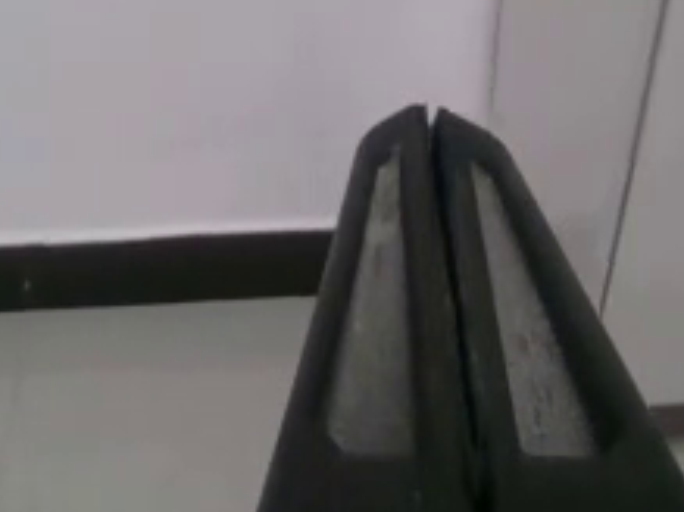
Seen from the camera, pixel (157, 357) lies at a depth of 61.4 cm.
Seen from the camera, pixel (360, 95) lies at a depth of 56.5 cm.
Seen from the camera, pixel (82, 145) lies at a depth of 56.5 cm.
Seen from the camera, pixel (338, 145) lies at a depth of 58.3 cm.
